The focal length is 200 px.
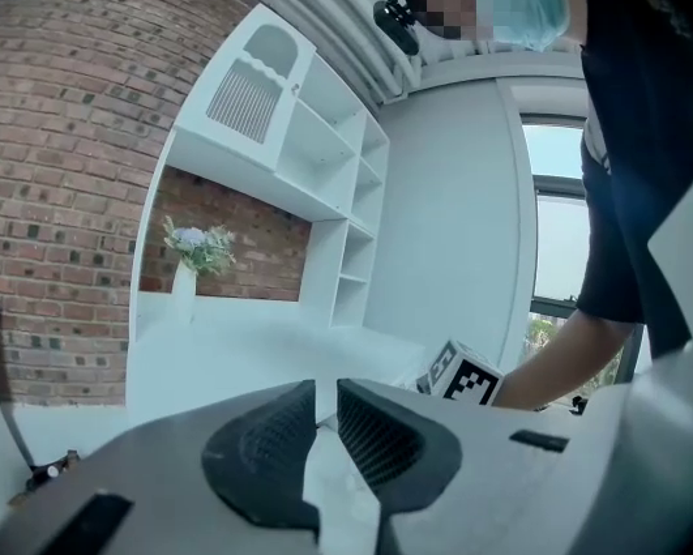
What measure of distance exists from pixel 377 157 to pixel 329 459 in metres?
1.449

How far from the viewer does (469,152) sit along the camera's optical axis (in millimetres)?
1169

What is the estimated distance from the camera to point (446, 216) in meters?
1.237

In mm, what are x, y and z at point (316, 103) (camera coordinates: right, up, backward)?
(-137, 947, -868)

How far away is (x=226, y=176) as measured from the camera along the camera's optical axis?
56.6 centimetres

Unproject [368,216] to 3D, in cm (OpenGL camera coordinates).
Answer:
(13.4, 36.1, -113.9)

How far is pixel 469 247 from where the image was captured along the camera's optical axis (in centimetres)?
114.7

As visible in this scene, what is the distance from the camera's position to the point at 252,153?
46.0cm

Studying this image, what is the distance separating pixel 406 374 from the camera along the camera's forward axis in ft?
2.293

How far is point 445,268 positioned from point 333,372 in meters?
1.043

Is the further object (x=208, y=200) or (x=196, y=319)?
(x=208, y=200)

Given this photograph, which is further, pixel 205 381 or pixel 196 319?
pixel 196 319

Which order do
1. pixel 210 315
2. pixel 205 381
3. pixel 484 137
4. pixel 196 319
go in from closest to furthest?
pixel 205 381, pixel 196 319, pixel 210 315, pixel 484 137

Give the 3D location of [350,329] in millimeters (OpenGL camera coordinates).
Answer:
(23, -267, -990)

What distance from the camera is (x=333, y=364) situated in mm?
524

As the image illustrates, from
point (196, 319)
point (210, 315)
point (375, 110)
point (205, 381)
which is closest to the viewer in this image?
point (205, 381)

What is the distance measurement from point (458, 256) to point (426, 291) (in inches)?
11.99

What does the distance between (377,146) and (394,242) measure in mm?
659

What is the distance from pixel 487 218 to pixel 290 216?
1178 mm

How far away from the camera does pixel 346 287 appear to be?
3.811ft

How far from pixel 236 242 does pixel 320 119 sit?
2.021 ft

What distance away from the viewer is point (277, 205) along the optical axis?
2.719 feet

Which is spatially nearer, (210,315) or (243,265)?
(210,315)
